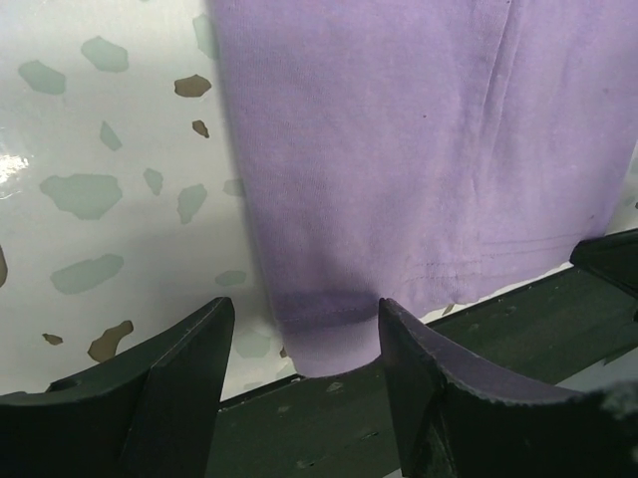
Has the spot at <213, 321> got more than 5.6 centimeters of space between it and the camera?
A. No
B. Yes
B
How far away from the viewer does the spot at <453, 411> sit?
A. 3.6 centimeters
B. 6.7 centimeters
B
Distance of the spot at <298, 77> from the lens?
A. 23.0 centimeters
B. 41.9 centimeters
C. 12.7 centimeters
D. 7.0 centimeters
C
